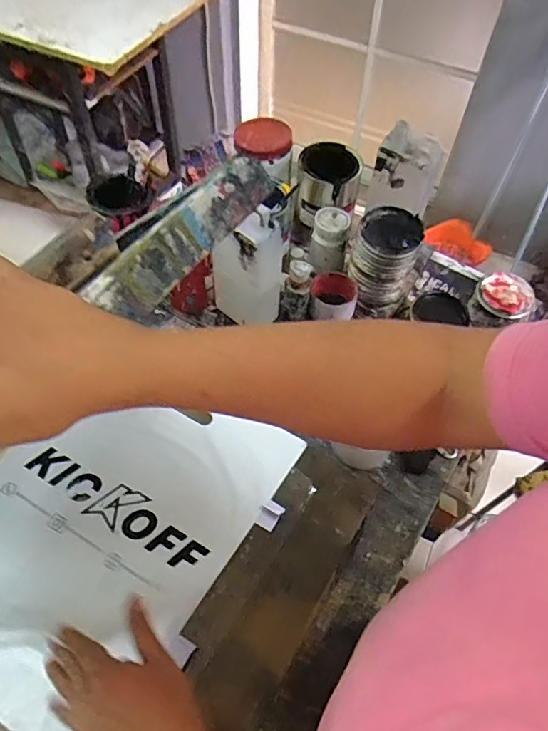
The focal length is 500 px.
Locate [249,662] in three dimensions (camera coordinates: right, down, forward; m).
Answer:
(-0.031, 0.374, 0.582)

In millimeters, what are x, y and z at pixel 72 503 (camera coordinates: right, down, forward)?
(-284, 198, 693)

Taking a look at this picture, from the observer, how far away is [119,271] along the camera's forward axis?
1.161 feet

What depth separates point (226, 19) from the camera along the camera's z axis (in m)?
2.03

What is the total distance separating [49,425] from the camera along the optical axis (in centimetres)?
27.6

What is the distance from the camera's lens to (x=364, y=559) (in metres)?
0.66

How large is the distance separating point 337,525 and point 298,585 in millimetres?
100

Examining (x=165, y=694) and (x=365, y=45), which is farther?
(x=365, y=45)

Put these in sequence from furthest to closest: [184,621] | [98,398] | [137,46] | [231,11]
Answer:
[231,11] → [137,46] → [184,621] → [98,398]

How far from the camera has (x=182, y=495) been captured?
0.70 m

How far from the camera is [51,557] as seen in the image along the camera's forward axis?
0.64 meters

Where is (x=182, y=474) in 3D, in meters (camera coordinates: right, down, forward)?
(-0.133, 0.161, 0.713)

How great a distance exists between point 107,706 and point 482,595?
1.089ft

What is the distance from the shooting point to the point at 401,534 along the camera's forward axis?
678mm

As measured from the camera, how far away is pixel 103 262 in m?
0.37

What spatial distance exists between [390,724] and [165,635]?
0.39 metres

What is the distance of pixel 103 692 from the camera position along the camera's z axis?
1.318 feet

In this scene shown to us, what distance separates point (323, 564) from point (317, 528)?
5.1 cm

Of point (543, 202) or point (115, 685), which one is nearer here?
point (115, 685)

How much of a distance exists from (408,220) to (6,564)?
30.18 inches

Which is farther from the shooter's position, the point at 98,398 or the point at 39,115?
the point at 39,115

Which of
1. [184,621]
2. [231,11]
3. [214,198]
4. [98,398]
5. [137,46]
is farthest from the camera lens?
[231,11]
